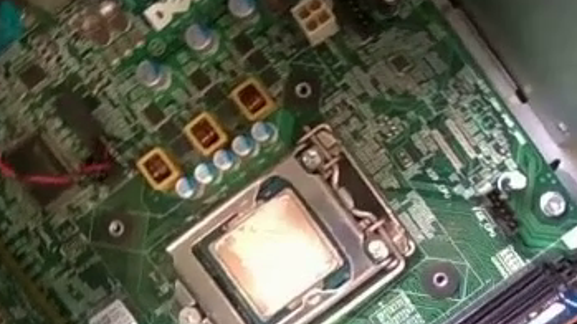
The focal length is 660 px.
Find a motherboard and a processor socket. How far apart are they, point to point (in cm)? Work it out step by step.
Motherboard: pixel (235, 209), depth ~ 20.7 cm
Processor socket: pixel (309, 242), depth ~ 20.6 cm
Difference in the image plane ~ 2.6 cm
Depth difference = 20.7 - 20.6 = 0.1 cm
Distance = sqrt(difference in the image plane**2 + depth difference**2) = sqrt(2.6**2 + 0.1**2) = 2.6 cm
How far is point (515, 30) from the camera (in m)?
0.19
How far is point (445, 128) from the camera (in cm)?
21.0
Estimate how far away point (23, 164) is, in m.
0.21
